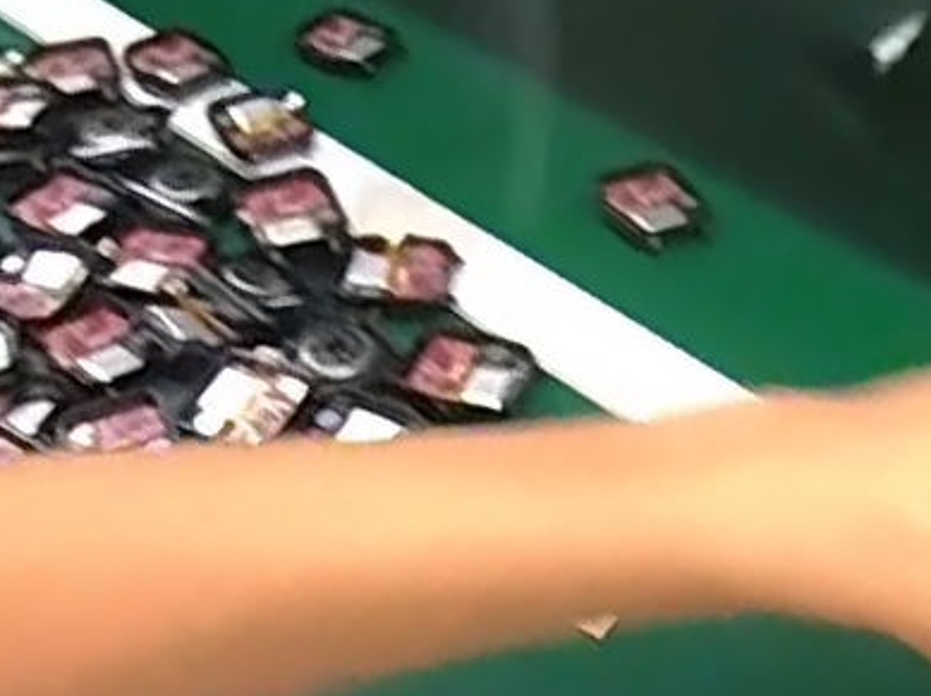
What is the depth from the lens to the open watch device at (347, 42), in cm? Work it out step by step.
Edges: (298, 27), (393, 59)
True size parallel to the image plane ≈ 4.6 cm
Apparent size = √((393 - 298)² + (59 - 27)²) = 100 px
Focal length ≈ 1460 px
Depth = focal length · true size / apparent size = 1460 · 4.6 / 100 = 67.2 cm
